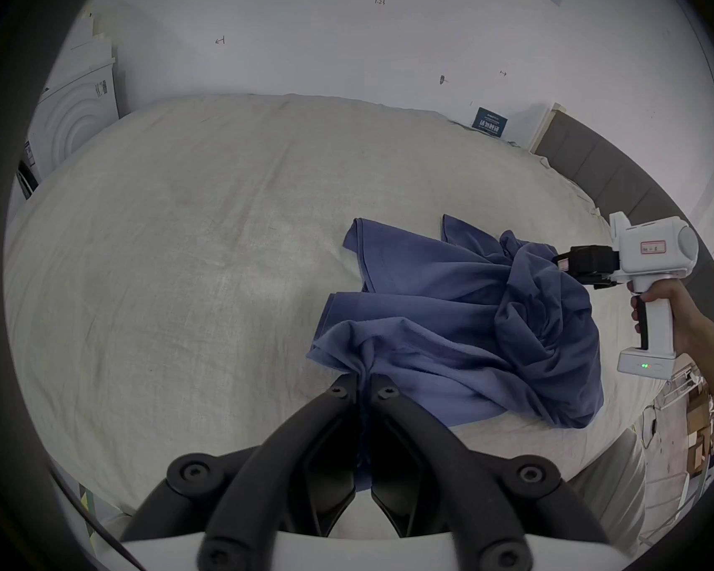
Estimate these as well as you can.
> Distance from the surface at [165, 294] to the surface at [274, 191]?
19.1 cm.
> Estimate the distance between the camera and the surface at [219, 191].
27.8 cm.
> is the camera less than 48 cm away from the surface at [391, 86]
Nope.
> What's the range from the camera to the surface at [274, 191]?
29.4 cm.
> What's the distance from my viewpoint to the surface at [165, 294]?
18.6 cm.
